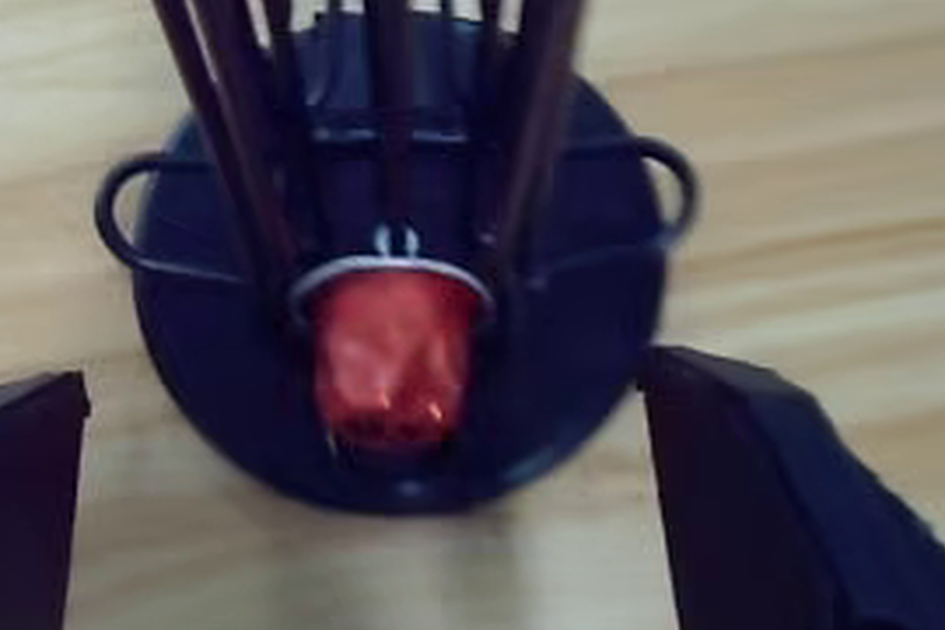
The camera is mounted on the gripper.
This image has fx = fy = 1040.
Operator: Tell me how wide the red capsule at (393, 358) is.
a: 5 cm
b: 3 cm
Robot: b
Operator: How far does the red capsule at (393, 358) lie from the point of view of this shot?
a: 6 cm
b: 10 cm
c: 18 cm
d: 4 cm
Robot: c
